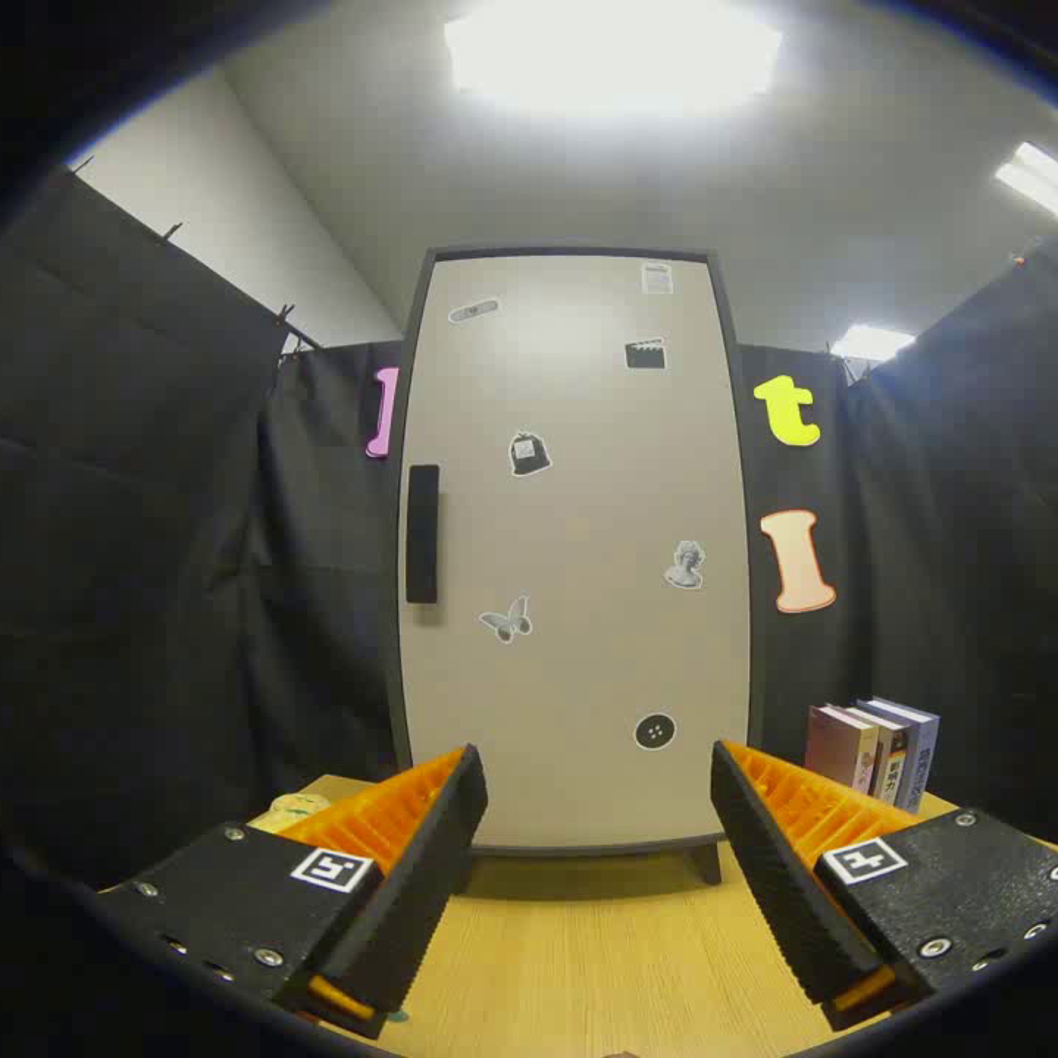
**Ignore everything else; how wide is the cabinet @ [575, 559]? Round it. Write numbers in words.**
thirty-three centimetres

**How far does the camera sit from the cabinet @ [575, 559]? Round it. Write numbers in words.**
forty-four centimetres

